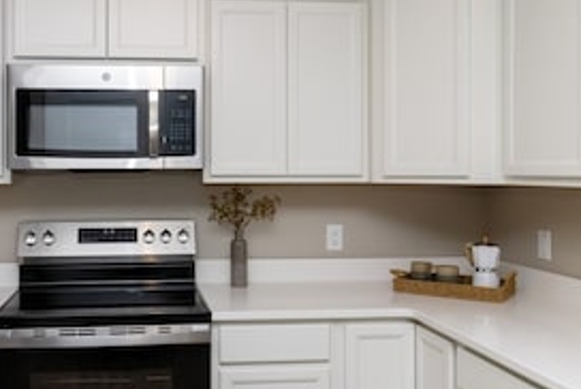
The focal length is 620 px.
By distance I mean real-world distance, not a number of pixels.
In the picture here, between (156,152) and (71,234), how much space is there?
0.52m

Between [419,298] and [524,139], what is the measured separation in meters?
0.72

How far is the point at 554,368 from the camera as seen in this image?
5.53 feet

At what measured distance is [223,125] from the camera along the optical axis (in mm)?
2509

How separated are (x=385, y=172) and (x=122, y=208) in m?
1.14

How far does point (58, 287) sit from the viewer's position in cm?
237

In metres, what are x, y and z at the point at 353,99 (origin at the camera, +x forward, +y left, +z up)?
(2.65, -0.24, 0.39)

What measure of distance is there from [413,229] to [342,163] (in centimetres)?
61

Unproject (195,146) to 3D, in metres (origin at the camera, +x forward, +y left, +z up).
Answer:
(2.35, 0.38, 0.18)

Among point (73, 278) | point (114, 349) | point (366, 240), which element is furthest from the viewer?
point (366, 240)

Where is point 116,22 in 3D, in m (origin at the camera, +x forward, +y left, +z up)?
(2.30, 0.68, 0.67)

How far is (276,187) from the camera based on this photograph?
2871 millimetres

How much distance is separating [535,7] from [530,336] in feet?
3.57

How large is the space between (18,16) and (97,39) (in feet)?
1.02

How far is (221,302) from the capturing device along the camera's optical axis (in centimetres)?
237

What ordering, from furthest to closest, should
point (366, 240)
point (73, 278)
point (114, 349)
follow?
point (366, 240) → point (73, 278) → point (114, 349)

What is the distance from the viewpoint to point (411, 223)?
9.99 feet

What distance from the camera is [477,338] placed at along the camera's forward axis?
78.7 inches

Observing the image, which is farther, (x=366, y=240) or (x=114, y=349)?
(x=366, y=240)

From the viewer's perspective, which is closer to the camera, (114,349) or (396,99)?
(114,349)

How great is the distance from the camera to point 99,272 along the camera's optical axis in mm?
2446

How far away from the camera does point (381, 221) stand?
3012mm

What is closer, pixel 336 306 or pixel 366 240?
pixel 336 306
